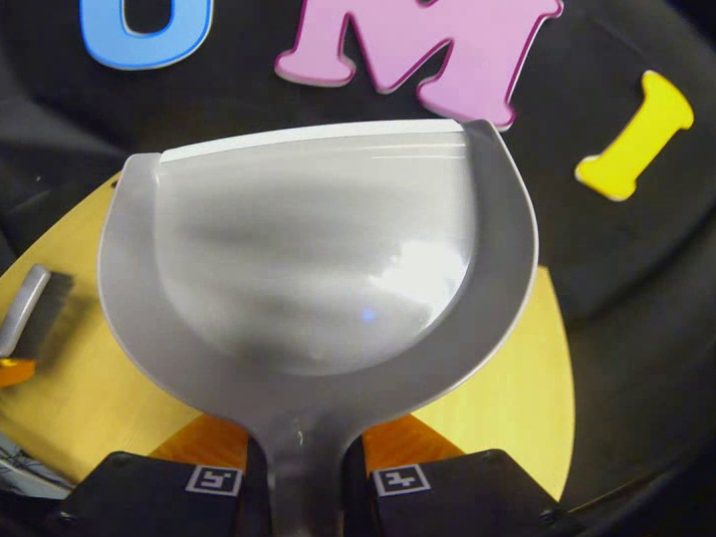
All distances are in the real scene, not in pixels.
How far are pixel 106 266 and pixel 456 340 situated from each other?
16.4cm

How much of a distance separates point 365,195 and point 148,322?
0.425 feet

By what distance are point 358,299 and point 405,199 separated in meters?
0.062

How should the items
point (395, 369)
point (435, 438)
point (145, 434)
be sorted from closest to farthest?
point (435, 438) < point (395, 369) < point (145, 434)

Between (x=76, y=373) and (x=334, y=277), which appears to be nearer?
(x=334, y=277)

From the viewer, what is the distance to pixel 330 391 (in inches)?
5.02

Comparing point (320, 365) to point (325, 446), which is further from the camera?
point (320, 365)

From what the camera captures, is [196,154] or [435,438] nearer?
[435,438]

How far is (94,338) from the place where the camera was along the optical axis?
0.333 metres

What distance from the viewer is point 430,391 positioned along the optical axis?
0.110m

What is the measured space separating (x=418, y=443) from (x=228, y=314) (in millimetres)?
112

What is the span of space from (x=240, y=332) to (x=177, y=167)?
11.2 cm

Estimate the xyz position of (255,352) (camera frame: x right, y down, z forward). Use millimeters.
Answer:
(-48, 47, 144)

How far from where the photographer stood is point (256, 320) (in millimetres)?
149

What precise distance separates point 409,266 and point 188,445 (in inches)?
5.17

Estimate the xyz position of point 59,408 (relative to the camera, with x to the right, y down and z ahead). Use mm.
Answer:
(-383, 235, 242)

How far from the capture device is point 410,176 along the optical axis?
0.526 feet

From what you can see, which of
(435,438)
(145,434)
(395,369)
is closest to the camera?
(435,438)

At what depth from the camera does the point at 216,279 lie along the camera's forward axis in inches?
6.03

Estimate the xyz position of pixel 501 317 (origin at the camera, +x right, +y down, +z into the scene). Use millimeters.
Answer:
(59, 23, 120)

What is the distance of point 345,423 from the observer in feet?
0.347

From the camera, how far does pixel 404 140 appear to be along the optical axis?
6.28 inches

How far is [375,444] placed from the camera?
0.093m
